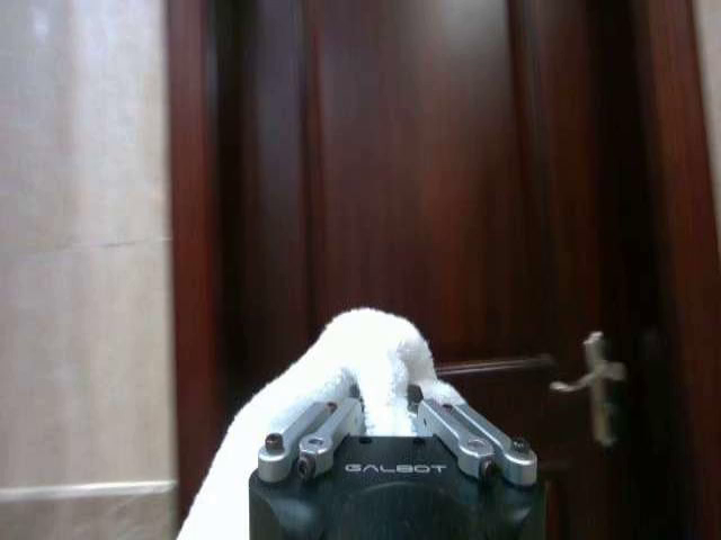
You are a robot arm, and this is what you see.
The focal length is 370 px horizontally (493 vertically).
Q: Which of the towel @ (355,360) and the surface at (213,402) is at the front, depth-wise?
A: the towel @ (355,360)
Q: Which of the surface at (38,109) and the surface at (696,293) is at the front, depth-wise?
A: the surface at (696,293)
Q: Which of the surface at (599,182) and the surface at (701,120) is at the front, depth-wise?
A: the surface at (701,120)
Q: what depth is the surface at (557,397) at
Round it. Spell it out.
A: sixty-four centimetres
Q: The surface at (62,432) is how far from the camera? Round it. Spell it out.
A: sixty-one centimetres
